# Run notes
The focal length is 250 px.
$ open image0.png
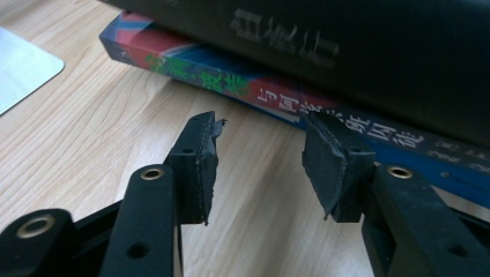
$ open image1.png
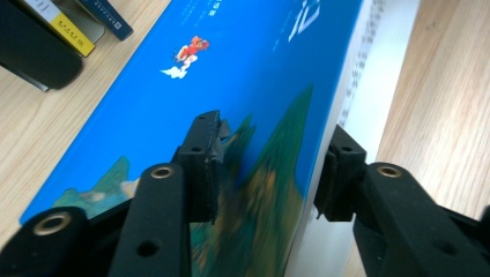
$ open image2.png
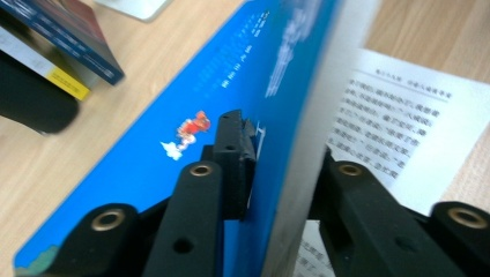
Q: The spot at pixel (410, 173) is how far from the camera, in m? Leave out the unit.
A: 0.136
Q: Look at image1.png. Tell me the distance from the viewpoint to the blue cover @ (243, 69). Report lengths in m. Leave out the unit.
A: 0.145
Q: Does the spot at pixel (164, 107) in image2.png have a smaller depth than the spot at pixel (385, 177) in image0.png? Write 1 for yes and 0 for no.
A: 0
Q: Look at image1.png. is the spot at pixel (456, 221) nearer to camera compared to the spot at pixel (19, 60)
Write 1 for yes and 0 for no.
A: 1
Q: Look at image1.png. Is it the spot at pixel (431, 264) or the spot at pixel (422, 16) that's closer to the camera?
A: spot at pixel (431, 264)
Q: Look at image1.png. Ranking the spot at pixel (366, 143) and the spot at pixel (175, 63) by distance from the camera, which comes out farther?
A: spot at pixel (175, 63)
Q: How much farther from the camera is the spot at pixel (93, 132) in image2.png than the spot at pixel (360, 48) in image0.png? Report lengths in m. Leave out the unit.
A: 0.150
